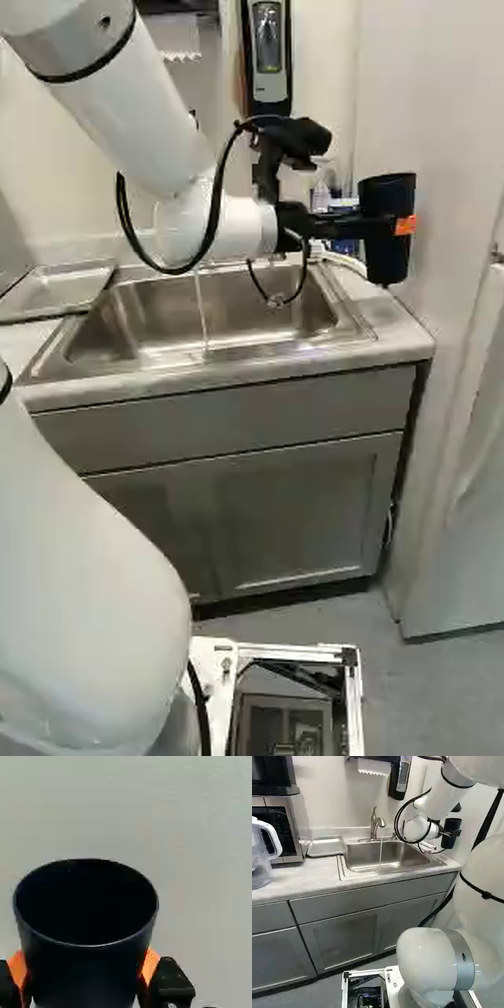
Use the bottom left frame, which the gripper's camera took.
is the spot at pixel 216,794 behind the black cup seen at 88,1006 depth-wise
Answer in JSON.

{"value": true}

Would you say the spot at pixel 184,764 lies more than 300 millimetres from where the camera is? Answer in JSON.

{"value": false}

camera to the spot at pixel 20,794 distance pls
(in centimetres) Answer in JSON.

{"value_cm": 19.9}

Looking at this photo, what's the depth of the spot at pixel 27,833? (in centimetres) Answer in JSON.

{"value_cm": 21.0}

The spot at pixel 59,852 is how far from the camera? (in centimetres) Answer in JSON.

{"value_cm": 21.1}

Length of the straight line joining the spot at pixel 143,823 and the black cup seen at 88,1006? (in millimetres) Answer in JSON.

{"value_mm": 137}

